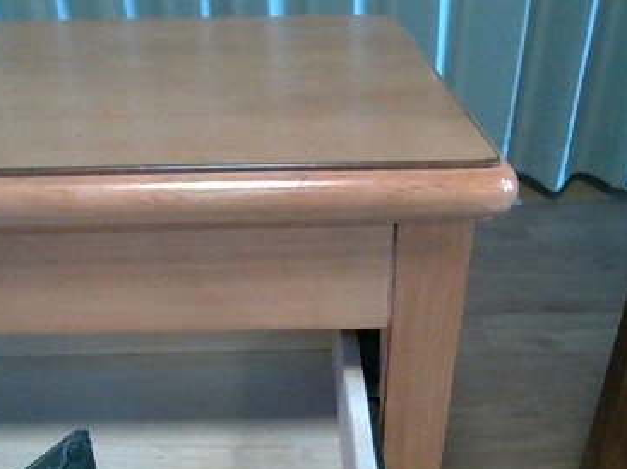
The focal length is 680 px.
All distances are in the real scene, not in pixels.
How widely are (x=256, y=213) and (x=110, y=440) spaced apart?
0.216 meters

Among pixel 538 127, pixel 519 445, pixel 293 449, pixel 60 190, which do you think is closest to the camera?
pixel 60 190

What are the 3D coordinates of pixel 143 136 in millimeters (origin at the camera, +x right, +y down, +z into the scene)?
(-87, -49, 351)

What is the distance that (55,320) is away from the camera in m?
0.344

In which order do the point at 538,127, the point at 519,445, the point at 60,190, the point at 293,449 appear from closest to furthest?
the point at 60,190
the point at 293,449
the point at 519,445
the point at 538,127

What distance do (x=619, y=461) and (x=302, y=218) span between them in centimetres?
56.6

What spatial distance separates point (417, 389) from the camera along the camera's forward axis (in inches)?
14.74

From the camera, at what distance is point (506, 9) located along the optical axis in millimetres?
1423

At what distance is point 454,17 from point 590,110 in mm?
411

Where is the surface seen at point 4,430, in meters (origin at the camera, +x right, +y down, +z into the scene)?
(-0.206, 0.131, 0.440)

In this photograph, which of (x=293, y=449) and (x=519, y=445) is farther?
(x=519, y=445)

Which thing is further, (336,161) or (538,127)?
(538,127)

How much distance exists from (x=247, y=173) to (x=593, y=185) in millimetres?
1531

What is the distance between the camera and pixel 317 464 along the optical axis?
1.352ft

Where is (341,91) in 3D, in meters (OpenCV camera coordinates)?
(0.017, -0.088, 0.432)

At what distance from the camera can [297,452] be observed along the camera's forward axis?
0.421 m

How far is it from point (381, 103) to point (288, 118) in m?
0.061

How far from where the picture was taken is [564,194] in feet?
5.274

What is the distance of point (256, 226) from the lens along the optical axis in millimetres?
321

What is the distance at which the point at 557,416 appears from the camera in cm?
90.0

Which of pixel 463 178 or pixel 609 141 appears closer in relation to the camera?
pixel 463 178

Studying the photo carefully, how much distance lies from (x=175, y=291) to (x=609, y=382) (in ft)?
1.692

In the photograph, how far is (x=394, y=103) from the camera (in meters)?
0.405
